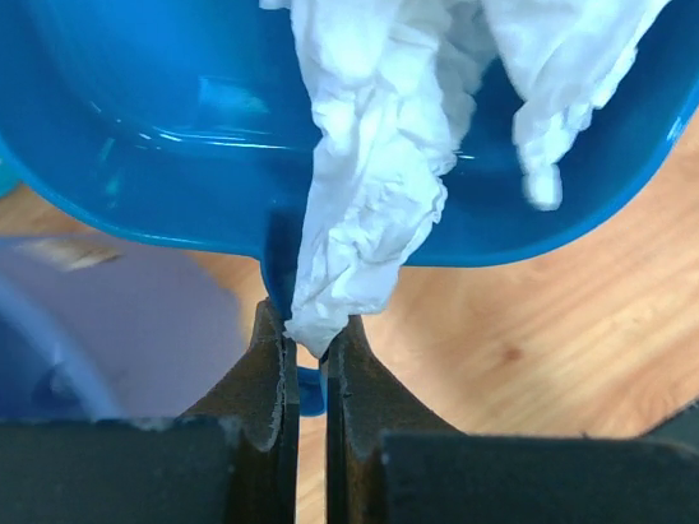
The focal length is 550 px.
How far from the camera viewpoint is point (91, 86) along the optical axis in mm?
100

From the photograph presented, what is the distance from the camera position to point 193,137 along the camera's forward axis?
11.0 centimetres

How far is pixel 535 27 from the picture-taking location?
73 mm

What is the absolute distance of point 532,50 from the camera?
7.4 centimetres

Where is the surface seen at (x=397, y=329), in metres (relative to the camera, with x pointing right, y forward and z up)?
(0.039, 0.462, -0.056)

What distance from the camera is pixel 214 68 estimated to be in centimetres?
10.3

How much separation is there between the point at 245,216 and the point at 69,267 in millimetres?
189

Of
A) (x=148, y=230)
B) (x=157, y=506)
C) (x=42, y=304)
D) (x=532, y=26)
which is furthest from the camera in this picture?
(x=42, y=304)

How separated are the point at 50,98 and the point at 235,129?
0.034 m

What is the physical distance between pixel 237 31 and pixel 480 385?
413 mm

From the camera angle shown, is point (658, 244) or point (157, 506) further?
point (658, 244)

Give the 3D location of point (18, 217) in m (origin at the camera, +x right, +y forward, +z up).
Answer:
(-0.291, 0.465, 0.039)

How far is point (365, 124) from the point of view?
3.18 inches

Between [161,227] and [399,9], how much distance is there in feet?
0.187

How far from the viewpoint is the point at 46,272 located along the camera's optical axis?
231 millimetres

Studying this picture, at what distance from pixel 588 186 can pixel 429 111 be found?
0.111ft

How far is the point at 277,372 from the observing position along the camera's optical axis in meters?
0.095

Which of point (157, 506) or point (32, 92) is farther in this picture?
point (32, 92)

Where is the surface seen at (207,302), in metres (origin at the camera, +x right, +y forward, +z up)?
(-0.104, 0.396, -0.030)

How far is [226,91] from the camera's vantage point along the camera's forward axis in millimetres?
107

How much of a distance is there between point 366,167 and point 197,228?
38 millimetres

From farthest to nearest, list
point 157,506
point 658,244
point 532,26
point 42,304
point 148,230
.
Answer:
point 658,244
point 42,304
point 148,230
point 532,26
point 157,506

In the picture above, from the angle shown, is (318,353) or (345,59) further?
(318,353)
